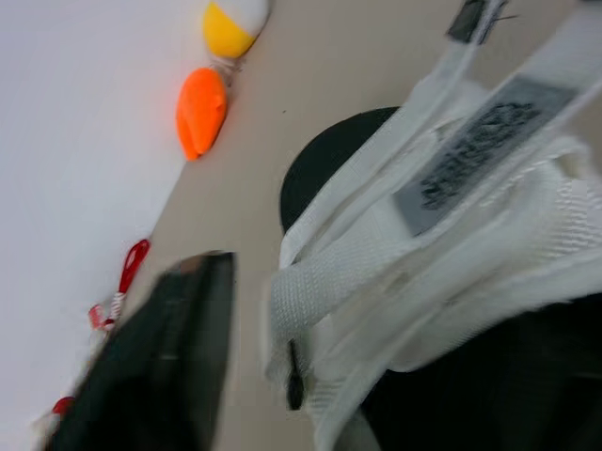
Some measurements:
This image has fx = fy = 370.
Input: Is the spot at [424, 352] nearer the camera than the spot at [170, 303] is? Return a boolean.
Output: False
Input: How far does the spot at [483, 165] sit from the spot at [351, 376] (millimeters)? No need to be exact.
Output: Approx. 57 mm
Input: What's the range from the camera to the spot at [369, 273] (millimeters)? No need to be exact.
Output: Approx. 83 mm
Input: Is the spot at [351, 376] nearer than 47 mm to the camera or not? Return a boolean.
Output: False
